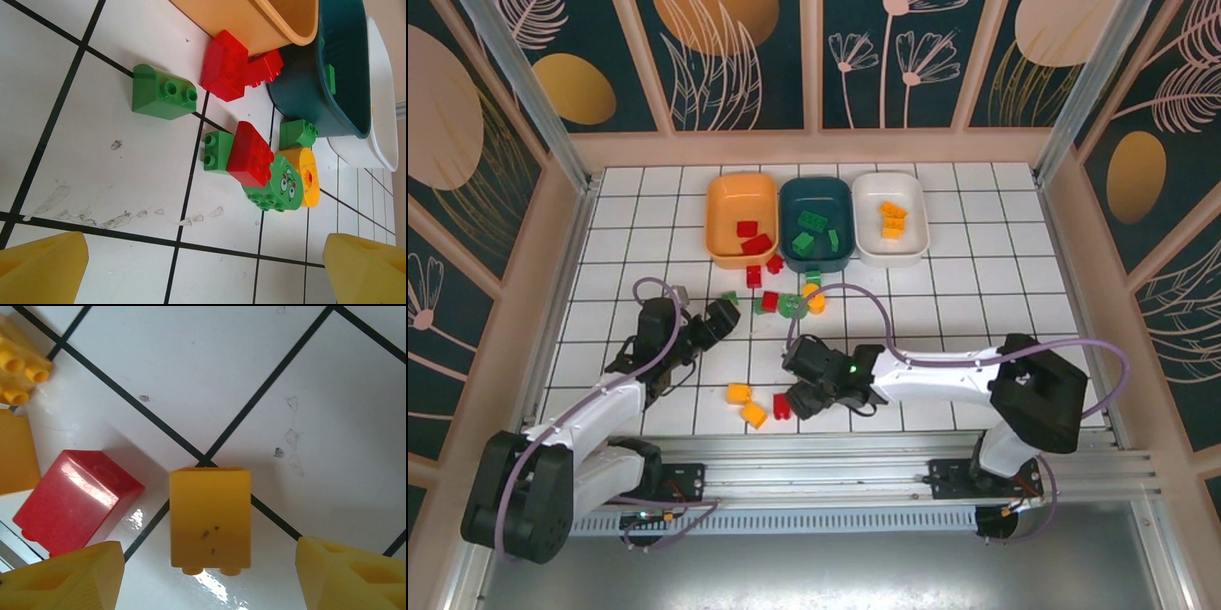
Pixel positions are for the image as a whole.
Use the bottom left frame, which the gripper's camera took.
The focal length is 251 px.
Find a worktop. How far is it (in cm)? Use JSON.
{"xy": [203, 363], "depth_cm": 12.8}
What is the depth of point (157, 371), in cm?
13.0
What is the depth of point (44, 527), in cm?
10.2
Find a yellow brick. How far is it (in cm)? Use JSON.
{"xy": [19, 369], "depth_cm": 11.6}
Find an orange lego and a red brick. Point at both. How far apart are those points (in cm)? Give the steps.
Orange lego: pixel (209, 518), depth ≈ 9.9 cm
Red brick: pixel (76, 496), depth ≈ 10.0 cm
Gap across the image ≈ 5.4 cm
Depth gap = 10.0 − 9.9 = 0.1 cm
Total distance = √(gap across the image² + depth gap²) = √(5.4² + 0.1²) = 5.4 cm
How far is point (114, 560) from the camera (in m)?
0.085
